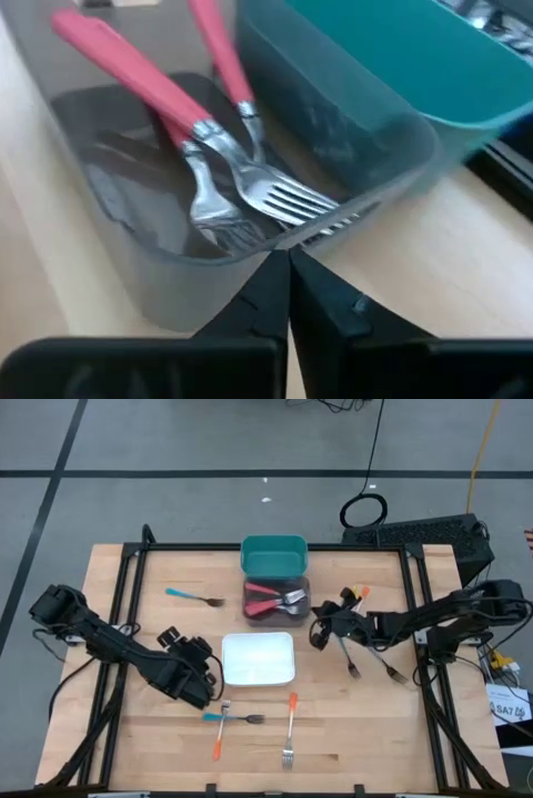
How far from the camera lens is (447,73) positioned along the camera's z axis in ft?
0.964

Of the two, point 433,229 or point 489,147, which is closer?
point 433,229

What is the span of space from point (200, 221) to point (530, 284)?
0.701 ft

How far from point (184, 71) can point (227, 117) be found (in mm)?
58

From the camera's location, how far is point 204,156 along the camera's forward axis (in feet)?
0.681

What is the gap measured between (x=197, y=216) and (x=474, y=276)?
0.173 metres

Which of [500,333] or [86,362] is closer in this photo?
[86,362]

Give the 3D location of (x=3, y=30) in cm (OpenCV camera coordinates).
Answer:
(-19.2, -12.3, 25.3)

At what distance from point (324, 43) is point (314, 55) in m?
0.011

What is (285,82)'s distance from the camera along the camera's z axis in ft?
0.801

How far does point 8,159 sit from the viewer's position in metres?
0.189

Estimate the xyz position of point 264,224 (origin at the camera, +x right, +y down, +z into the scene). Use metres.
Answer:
(-0.002, 0.014, 0.203)

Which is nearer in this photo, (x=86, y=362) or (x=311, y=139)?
(x=86, y=362)

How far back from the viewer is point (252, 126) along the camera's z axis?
22.9 cm

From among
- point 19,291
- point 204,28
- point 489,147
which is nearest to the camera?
point 19,291

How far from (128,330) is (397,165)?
158mm

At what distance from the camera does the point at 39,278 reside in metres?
0.156

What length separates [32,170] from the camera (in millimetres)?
189

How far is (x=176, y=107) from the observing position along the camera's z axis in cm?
19.8

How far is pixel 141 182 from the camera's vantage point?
0.203m

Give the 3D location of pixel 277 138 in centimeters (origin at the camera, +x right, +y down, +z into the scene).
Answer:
(0.8, -4.3, 25.5)

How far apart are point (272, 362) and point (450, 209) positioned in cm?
26.5

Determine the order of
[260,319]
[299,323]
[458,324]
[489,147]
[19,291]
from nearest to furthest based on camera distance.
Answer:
[260,319] → [299,323] → [19,291] → [458,324] → [489,147]
